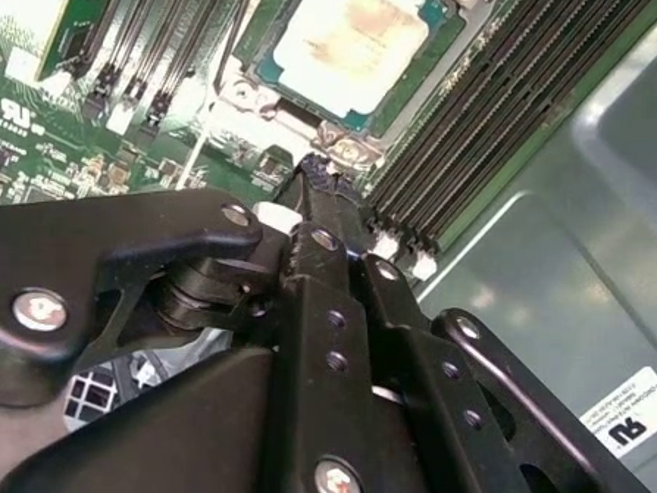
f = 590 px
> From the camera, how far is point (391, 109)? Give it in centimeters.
22 centimeters from the camera.
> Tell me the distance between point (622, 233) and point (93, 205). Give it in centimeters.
Around 16 centimeters, point to point.
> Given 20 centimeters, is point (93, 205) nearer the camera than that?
yes
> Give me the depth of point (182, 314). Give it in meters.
That's 0.11 meters.
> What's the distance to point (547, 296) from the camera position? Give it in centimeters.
That's 21 centimeters.
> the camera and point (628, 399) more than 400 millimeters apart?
no
